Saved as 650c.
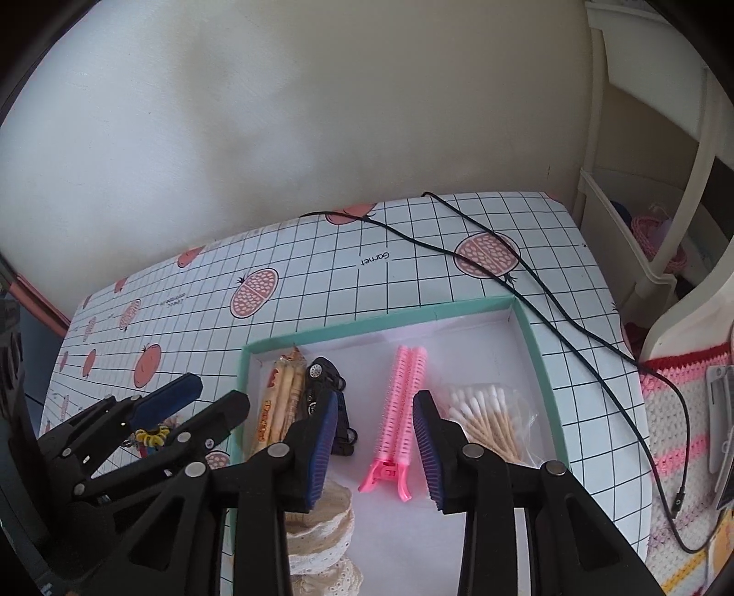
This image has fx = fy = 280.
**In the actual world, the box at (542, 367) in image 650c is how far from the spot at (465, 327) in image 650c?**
roughly 2.8 inches

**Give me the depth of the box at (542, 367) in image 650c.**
roughly 6.4 inches

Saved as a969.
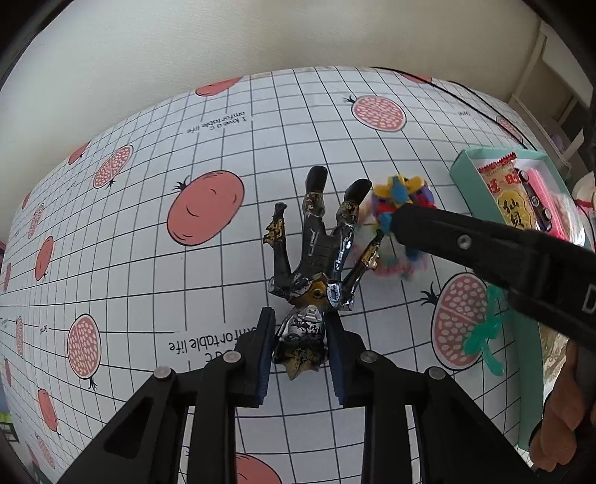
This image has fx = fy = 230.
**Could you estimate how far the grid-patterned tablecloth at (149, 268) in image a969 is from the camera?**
roughly 6.0 inches

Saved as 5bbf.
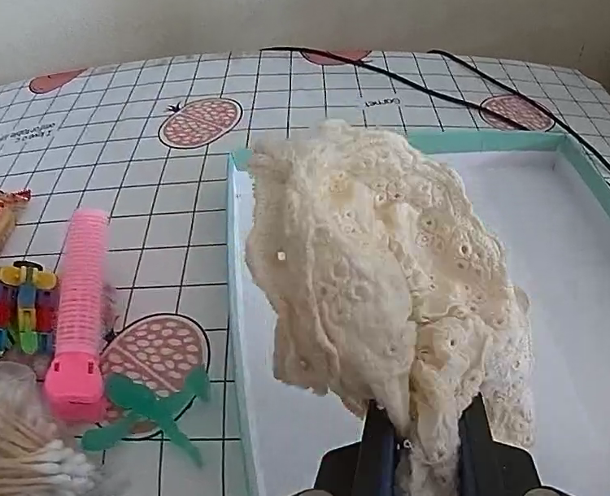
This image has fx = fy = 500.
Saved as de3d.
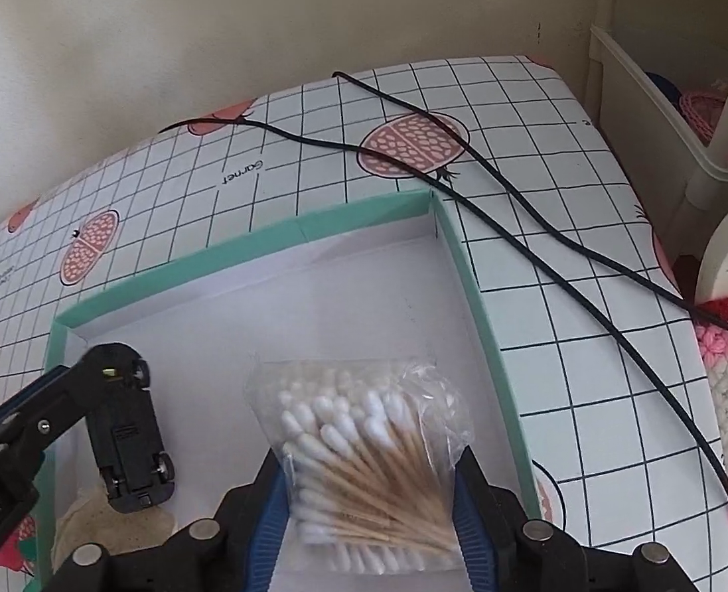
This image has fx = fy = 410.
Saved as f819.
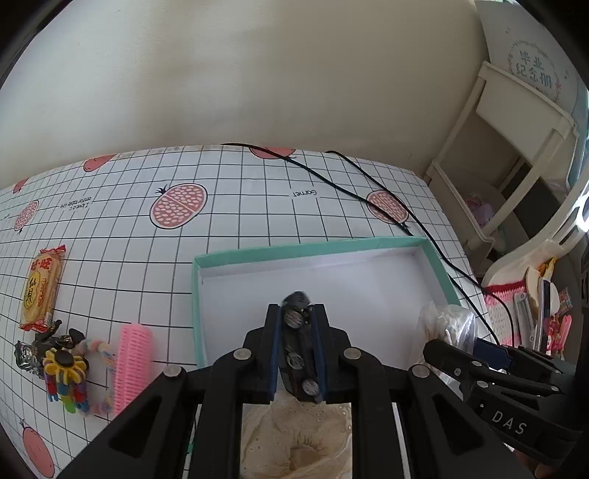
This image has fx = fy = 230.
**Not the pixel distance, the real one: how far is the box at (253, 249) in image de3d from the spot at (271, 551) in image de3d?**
roughly 5.6 inches

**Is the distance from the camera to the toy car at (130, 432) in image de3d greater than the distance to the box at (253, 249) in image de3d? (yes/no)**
no

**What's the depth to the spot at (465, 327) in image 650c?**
roughly 8.5 inches

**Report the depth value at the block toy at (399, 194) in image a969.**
roughly 4.2 inches

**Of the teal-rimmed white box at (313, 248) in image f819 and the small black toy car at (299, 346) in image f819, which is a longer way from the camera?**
the teal-rimmed white box

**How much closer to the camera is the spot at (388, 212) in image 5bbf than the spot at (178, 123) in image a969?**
3.7 inches

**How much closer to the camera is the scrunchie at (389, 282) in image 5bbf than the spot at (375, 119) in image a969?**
3.4 inches

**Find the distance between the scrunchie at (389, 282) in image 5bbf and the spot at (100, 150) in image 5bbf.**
roughly 12.8 inches

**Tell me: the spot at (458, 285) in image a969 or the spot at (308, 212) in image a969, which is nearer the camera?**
the spot at (308, 212) in image a969

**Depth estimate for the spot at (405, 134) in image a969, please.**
roughly 7.2 inches

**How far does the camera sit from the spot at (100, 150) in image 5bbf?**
roughly 14.3 inches

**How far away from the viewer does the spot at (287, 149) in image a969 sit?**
roughly 7.1 inches

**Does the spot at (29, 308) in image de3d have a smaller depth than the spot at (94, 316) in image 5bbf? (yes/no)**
no

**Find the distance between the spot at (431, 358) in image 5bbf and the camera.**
roughly 4.3 inches

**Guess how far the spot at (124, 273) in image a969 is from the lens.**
roughly 6.0 inches

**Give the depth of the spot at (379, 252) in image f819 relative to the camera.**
roughly 8.3 inches

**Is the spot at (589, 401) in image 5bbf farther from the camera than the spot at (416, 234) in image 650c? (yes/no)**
no

